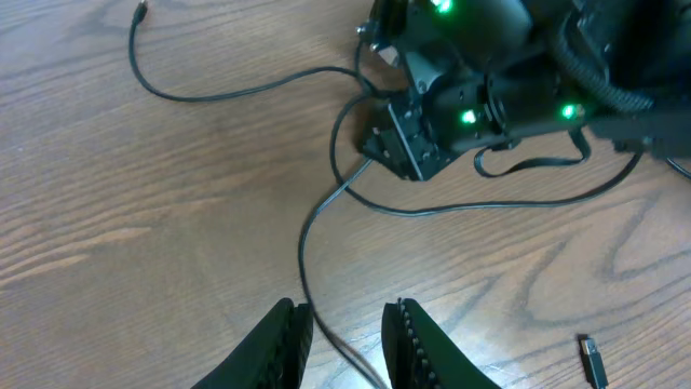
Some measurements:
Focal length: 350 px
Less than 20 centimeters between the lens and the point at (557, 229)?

No.

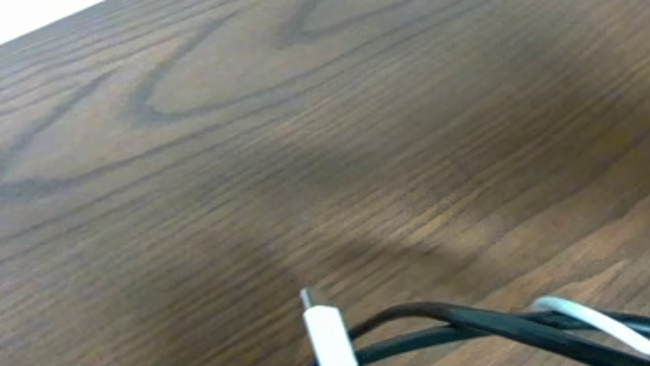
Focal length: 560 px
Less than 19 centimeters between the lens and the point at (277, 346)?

No.

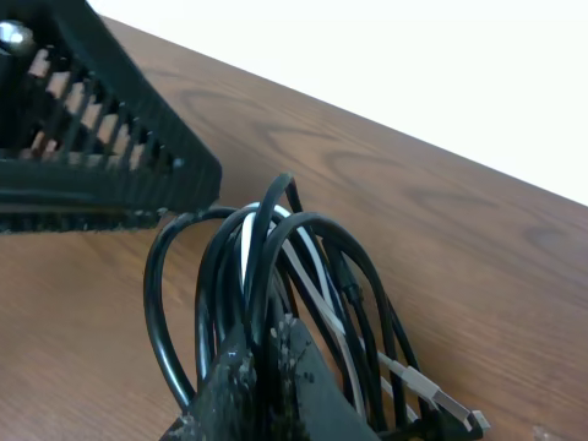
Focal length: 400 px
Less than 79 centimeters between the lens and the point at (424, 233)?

Yes.

